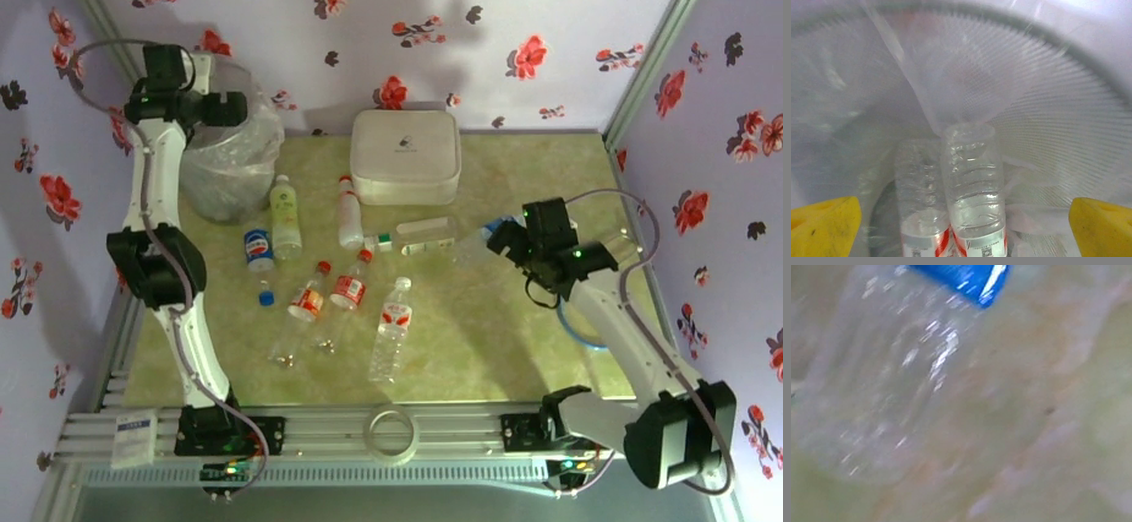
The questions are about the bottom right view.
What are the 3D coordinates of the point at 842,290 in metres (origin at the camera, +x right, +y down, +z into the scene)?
(-0.069, -0.060, 0.295)

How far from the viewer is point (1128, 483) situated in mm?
232

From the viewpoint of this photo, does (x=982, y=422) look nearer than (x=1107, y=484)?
No

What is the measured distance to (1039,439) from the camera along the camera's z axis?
0.25m

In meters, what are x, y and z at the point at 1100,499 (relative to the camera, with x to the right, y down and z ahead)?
(0.065, 0.049, 0.238)

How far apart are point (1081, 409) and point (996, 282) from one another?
0.241 ft

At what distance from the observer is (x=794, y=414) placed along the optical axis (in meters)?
0.28

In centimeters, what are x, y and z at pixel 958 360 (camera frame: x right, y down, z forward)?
(-0.1, -1.8, 26.6)

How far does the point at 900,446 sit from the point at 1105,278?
0.452 feet

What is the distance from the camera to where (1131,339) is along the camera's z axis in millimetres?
231

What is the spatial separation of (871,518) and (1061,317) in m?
0.15

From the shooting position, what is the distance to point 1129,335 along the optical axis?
23.1cm

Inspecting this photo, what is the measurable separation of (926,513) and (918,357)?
0.272ft

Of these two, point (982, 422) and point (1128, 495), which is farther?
point (982, 422)

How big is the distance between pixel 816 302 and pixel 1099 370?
0.561ft

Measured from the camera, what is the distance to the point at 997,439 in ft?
0.85

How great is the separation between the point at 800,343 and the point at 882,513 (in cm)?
10.2

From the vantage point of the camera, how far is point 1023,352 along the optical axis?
0.827 feet

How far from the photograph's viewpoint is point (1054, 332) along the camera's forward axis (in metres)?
0.25

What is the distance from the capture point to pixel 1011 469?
0.835ft
